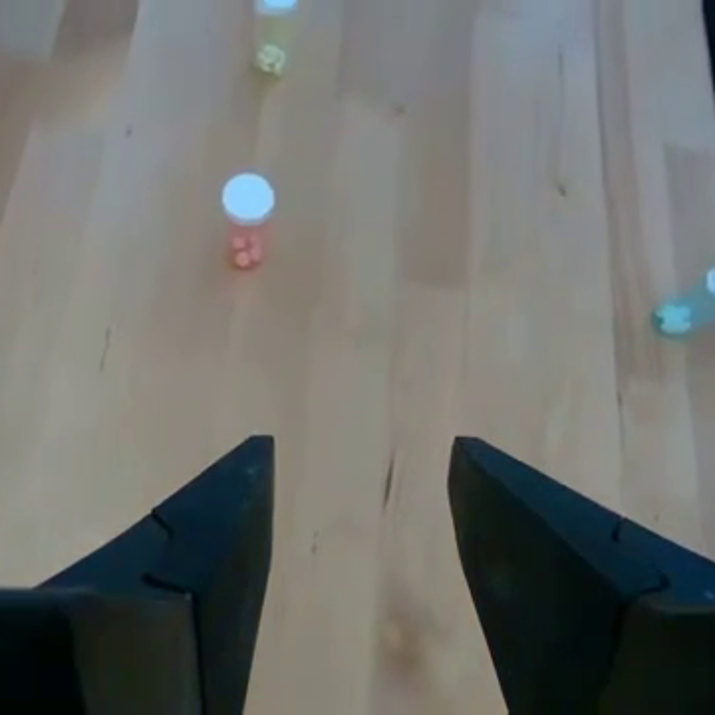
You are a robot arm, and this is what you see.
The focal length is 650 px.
Centering the tool tip on the pink bottle at <247, 195> calls for a sideways translation of 39 millimeters left.
The along-axis distance from the fingertips to the pink bottle at <247, 195> works out to 247 millimeters.
